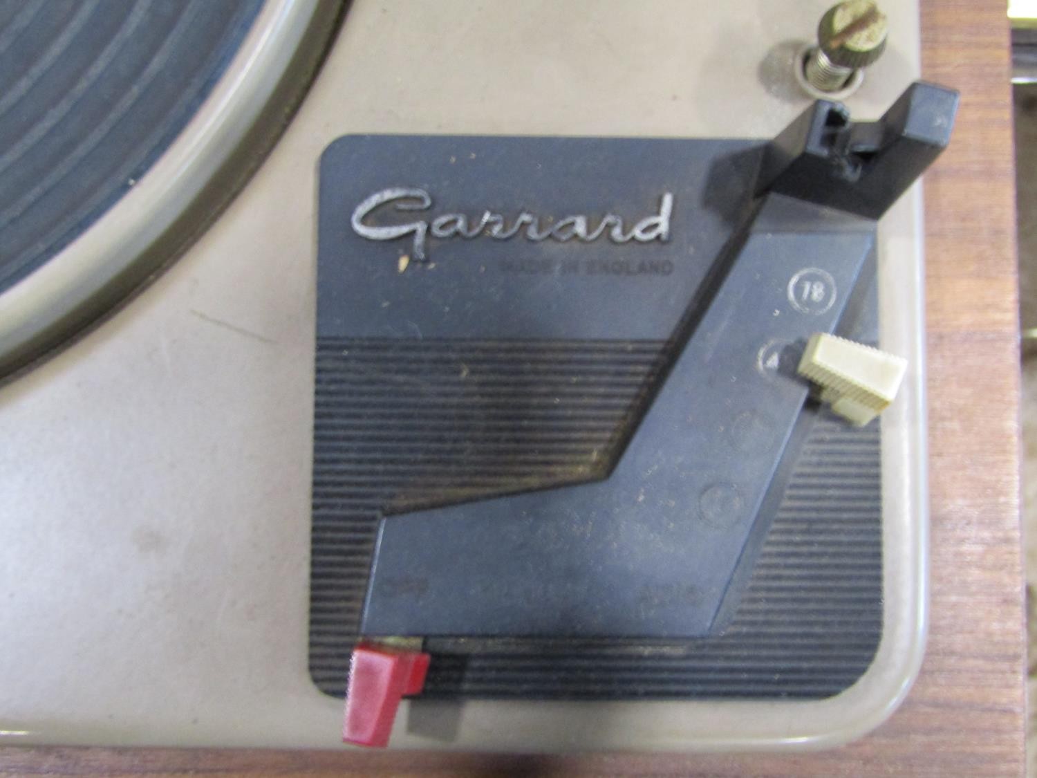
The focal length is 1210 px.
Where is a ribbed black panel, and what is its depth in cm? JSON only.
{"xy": [563, 440], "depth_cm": 21.8}
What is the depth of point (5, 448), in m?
0.22
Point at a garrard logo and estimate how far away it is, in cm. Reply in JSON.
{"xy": [495, 224], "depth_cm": 22.1}
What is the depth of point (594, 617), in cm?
21.1
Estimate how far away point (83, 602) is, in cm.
21.7
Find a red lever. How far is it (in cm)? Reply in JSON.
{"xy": [379, 691], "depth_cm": 20.2}
